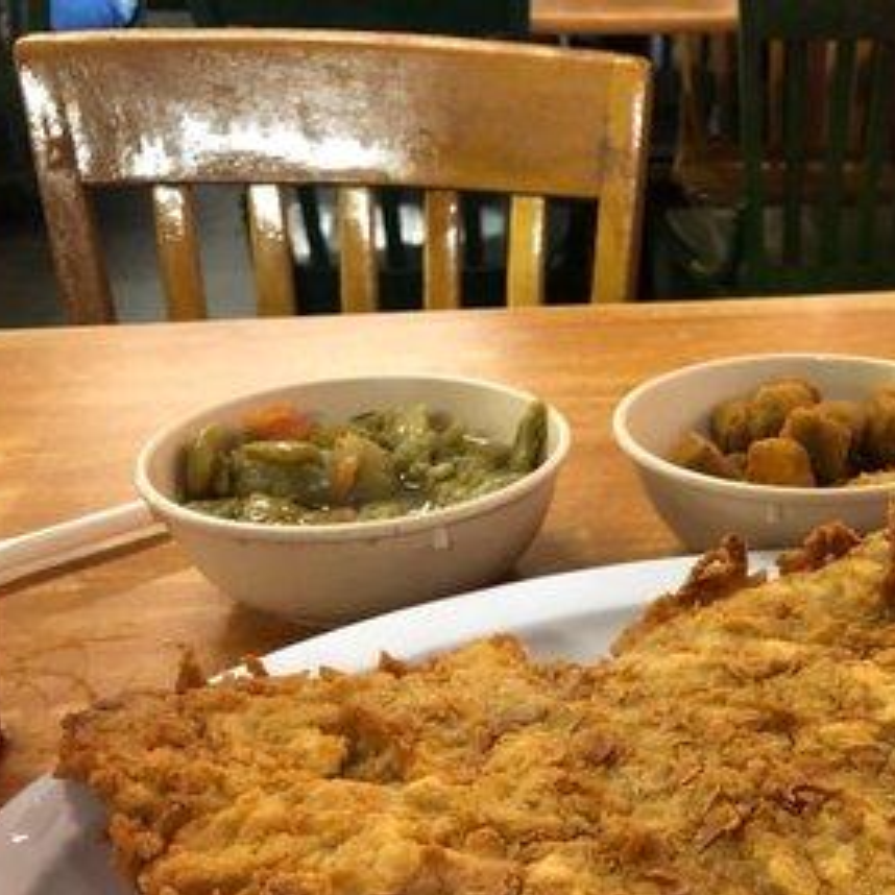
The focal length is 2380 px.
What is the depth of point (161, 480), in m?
0.674
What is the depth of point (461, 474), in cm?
70.0
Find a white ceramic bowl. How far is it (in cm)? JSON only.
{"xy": [361, 546], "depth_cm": 65.0}
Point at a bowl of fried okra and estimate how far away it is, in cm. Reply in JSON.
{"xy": [805, 445], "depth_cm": 70.4}
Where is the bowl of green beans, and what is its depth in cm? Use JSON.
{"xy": [358, 489], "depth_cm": 68.6}
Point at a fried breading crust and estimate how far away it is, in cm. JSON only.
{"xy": [727, 805], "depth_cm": 55.3}
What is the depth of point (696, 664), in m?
0.599
